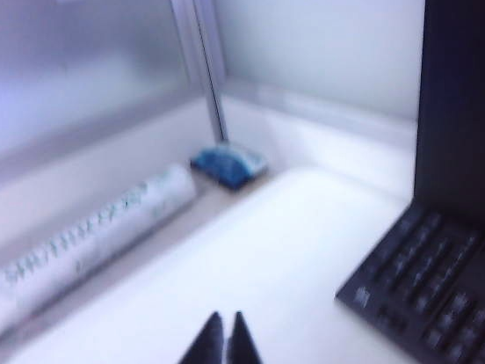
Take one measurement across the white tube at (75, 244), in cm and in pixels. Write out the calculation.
Physical size ≈ 6.5 cm
Opposite edges: (64, 229), (92, 268)
Apparent size = √((92 − 64)² + (268 − 229)²) = 48 px
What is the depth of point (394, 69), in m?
0.481
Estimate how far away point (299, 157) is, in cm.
66.6
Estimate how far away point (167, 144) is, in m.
0.739
